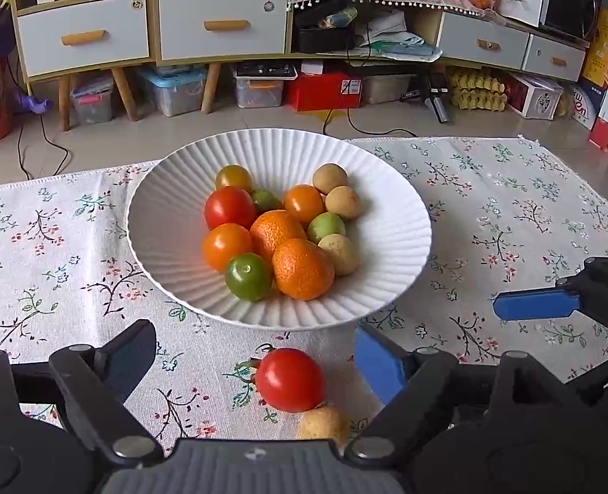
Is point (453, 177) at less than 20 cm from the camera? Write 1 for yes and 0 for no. 0
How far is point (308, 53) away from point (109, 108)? approx. 60.5 cm
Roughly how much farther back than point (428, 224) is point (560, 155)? approx. 104.1 cm
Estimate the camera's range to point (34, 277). approx. 24.6 cm
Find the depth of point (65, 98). approx. 95.3 cm
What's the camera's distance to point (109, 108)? approx. 103.9 cm
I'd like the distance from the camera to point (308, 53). approx. 108.4 cm
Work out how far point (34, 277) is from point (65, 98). approx. 96.4 cm
